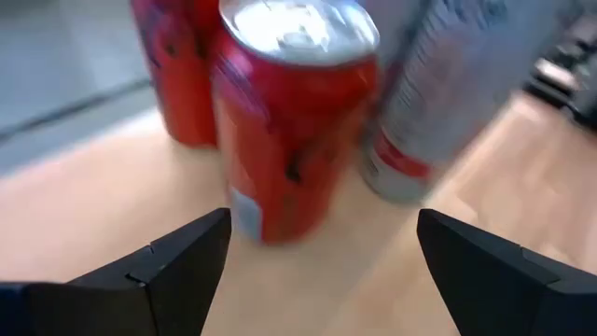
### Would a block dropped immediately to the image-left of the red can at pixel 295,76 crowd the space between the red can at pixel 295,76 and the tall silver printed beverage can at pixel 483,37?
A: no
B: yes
A

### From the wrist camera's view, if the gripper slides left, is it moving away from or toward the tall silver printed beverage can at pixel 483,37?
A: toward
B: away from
B

